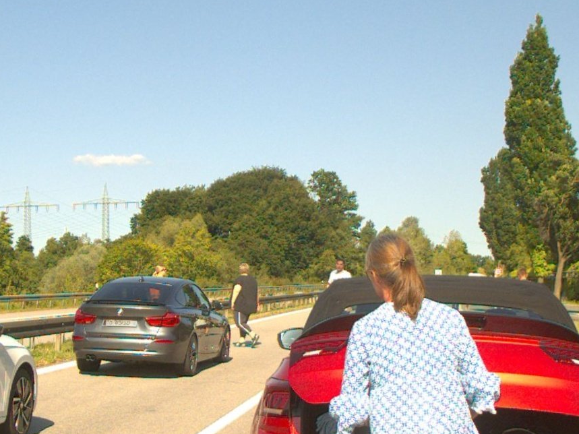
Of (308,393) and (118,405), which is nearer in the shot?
(308,393)

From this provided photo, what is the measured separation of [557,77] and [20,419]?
185 feet

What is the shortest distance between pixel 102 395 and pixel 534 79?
170ft

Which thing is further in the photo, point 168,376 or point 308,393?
point 168,376

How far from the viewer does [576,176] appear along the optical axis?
166 feet

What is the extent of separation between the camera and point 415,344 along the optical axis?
400 cm

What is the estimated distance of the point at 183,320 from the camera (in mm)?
16099

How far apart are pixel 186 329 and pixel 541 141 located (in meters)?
47.3

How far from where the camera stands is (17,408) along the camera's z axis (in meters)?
9.64

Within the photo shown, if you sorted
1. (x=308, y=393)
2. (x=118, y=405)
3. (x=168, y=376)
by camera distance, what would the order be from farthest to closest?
(x=168, y=376)
(x=118, y=405)
(x=308, y=393)

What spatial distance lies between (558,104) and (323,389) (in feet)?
195

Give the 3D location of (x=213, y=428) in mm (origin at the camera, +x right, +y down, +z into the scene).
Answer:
(-763, 2045, 10913)

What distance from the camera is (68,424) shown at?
10.8m

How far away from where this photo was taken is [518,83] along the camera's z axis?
62095 mm

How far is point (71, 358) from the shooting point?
1916 cm

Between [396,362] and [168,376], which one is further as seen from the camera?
[168,376]

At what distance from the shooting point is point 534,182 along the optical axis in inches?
2383

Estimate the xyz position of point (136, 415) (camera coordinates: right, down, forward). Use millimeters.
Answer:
(-1660, 2062, 11671)

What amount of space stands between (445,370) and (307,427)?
95 centimetres

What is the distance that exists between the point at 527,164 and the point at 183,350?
4733 cm

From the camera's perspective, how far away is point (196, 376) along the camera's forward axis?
16499mm

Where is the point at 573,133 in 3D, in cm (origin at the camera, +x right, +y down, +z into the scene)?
(1540, -430, 6192)

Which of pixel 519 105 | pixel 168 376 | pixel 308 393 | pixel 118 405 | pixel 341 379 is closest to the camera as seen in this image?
pixel 341 379
